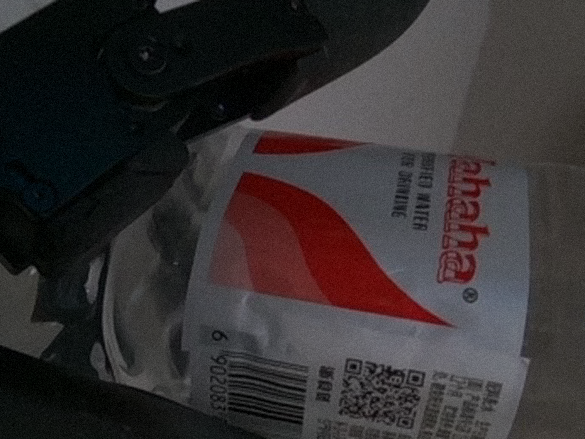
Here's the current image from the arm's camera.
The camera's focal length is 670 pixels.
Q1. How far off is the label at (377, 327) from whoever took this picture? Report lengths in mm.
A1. 90 mm

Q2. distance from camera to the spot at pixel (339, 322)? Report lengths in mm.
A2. 91 mm

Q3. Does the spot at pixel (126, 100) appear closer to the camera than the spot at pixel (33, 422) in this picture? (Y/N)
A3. N

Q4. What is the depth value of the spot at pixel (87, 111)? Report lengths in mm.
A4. 80 mm

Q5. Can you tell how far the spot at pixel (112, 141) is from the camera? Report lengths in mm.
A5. 81 mm

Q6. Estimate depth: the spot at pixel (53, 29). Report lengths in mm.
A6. 81 mm

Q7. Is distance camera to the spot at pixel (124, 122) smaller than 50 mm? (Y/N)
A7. N

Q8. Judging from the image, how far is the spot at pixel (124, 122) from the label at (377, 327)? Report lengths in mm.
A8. 42 mm

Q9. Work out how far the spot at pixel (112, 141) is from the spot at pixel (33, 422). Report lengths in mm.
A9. 36 mm

